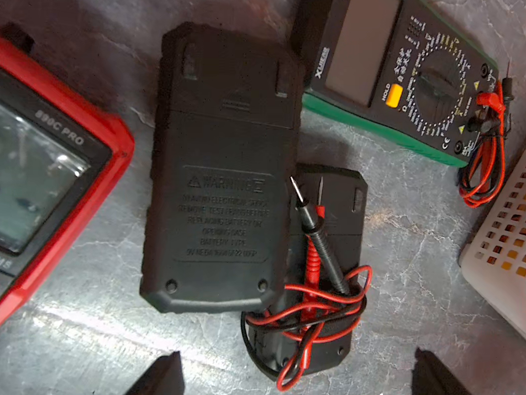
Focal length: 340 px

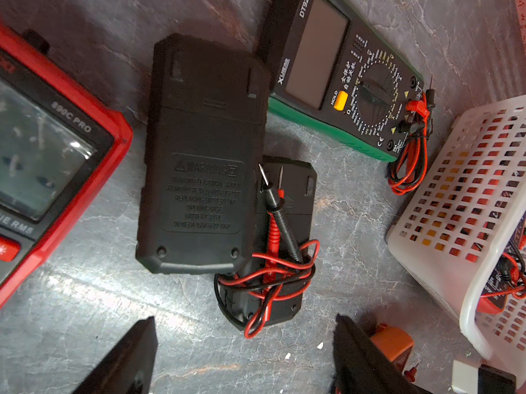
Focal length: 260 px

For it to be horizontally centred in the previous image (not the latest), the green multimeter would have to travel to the left.
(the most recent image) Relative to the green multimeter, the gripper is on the left.
